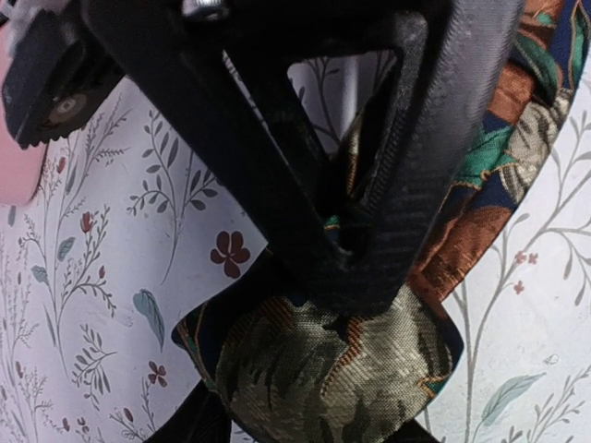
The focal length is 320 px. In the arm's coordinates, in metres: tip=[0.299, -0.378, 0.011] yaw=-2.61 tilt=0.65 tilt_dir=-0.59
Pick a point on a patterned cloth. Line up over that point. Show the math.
Patterned cloth: at (300, 373)
Spot straight below the gripper: (293, 376)
Error right in the picture ≈ 0.013 m
Error up in the picture ≈ 0.016 m
Picture right, in the arm's axes = (cos(yaw), sin(yaw)) = (cos(-2.61), sin(-2.61)) = (-0.862, -0.507)
Picture up, in the arm's axes = (-sin(yaw), cos(yaw)) = (0.507, -0.862)
Move = error right × picture right + error up × picture up = 0.013 × (-0.862, -0.507) + 0.016 × (0.507, -0.862) = (-0.003, -0.020) m
Goal = tip + move = (0.299, -0.378) + (-0.003, -0.020) = (0.296, -0.398) m
Distance to move = √((-0.003)² + (-0.020)²) = 0.02022 m
Already lined up (within 0.02 m)? 0.02022 ≥ 0.02, so no
